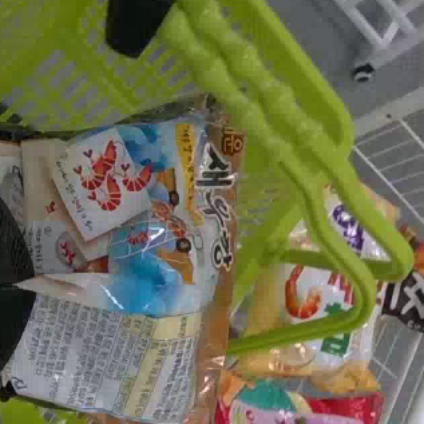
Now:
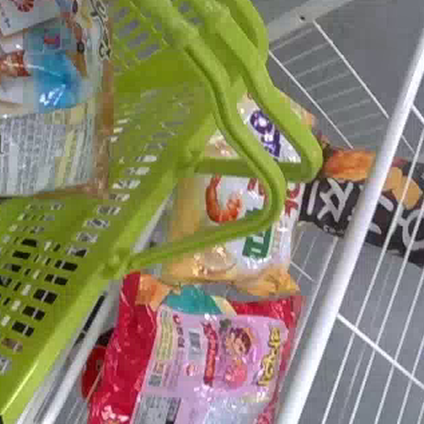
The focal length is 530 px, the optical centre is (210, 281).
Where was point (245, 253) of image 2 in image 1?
[324, 349]
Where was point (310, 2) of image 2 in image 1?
[398, 101]
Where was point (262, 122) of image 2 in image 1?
[345, 216]
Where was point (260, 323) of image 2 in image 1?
[337, 422]
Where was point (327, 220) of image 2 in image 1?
[411, 315]
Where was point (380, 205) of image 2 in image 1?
out of view
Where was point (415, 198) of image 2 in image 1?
out of view
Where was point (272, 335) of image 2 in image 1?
out of view
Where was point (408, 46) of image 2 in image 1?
out of view
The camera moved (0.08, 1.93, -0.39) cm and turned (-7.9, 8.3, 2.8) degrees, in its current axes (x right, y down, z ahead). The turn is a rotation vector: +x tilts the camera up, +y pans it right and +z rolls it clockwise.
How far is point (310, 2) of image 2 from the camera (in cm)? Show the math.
In image 1: (398, 101)
Lens distortion: too large to triangulate
Depth ≈ 53.8 cm
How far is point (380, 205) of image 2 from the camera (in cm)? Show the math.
In image 1: out of view, so can't triangulate
Depth ≈ 60.0 cm
